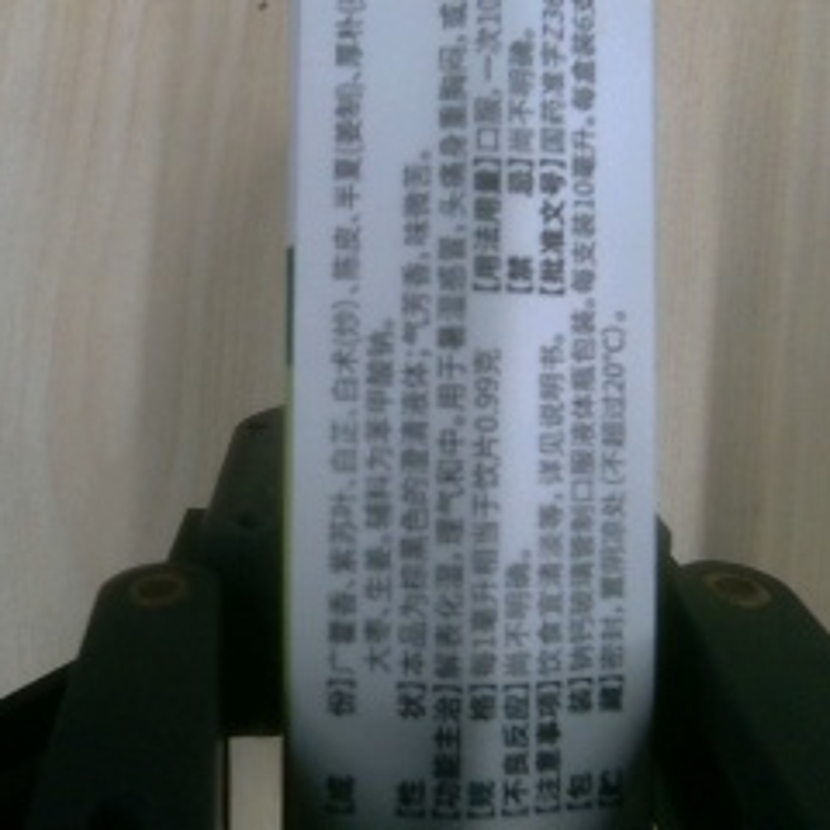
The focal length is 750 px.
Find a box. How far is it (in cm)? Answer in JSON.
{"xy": [465, 347], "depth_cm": 6.4}
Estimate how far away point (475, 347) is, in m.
0.064
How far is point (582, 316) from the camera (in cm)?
6.6
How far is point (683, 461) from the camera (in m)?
0.147
